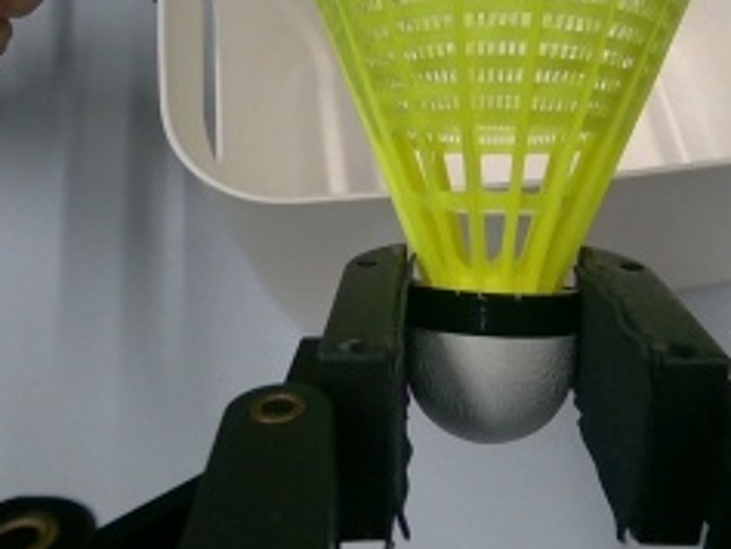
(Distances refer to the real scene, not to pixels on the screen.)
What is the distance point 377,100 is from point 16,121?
0.34m

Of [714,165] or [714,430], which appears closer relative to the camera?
[714,430]

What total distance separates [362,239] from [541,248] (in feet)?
0.39

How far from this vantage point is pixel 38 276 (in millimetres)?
334

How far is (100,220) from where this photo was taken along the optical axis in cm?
34.4

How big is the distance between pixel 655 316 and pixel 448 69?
0.04 meters

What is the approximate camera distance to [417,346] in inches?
3.51

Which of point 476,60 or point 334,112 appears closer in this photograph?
point 476,60

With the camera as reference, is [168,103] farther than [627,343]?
Yes

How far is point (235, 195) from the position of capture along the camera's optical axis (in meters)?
0.18

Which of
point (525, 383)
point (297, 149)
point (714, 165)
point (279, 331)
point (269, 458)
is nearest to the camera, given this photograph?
point (269, 458)

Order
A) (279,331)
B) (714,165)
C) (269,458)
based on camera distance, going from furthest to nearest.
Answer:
(279,331), (714,165), (269,458)

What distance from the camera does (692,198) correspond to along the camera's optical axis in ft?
0.65

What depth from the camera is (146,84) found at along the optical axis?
0.37m

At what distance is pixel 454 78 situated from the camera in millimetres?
77

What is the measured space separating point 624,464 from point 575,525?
0.23 m

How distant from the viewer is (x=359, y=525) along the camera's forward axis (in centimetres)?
7.7

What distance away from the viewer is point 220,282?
330mm

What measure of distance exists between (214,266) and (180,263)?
0.02 meters

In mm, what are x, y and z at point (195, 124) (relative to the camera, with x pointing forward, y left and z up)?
(214, 53, 47)

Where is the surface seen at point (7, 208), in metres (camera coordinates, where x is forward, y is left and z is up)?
(0.348, 0.177, 0.033)

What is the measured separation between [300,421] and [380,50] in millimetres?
43

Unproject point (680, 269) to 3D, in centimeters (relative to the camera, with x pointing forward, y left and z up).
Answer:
(27.4, -13.4, 0.2)
